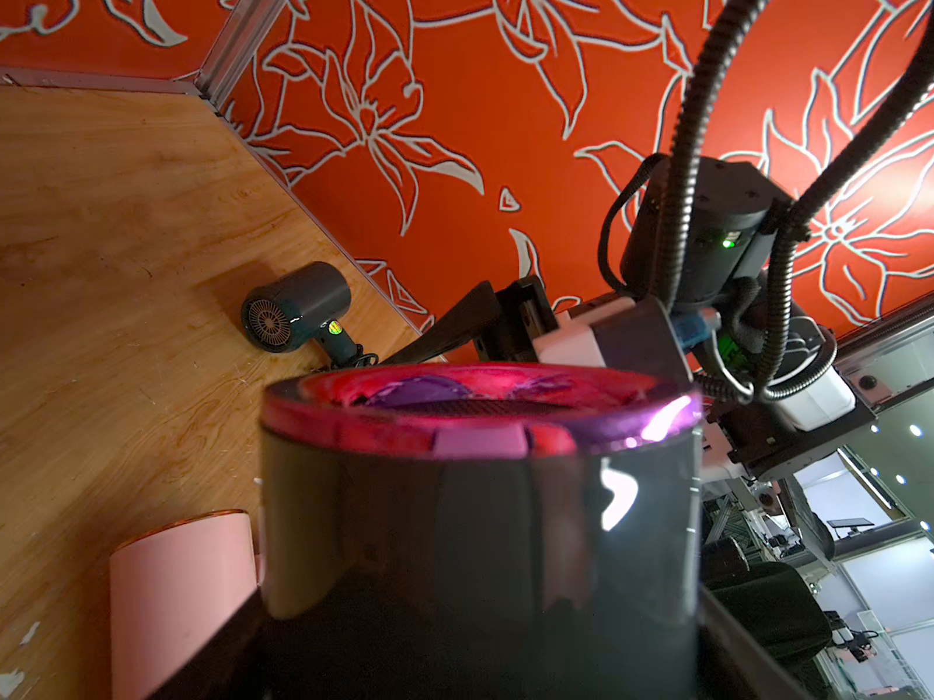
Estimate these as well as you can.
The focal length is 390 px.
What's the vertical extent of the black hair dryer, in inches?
The black hair dryer stands 2.8 inches high.
